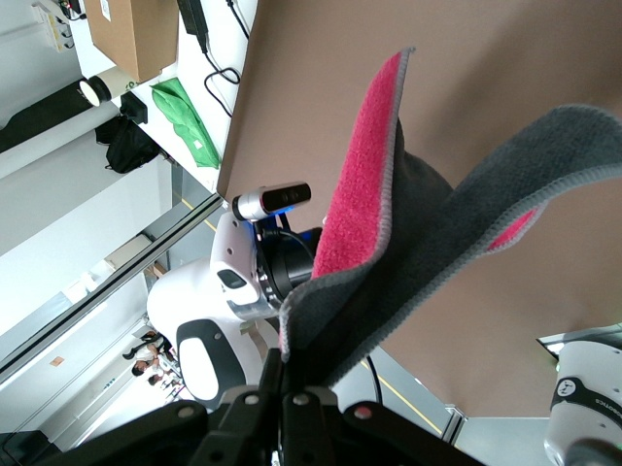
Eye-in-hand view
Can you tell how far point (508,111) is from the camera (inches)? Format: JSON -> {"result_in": 22.8}
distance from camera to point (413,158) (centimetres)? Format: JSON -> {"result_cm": 21.4}
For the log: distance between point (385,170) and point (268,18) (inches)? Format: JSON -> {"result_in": 27.5}
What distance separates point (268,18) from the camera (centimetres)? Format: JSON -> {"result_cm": 73.8}
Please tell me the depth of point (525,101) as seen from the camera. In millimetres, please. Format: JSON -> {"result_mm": 556}
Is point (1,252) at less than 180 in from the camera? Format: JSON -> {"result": true}
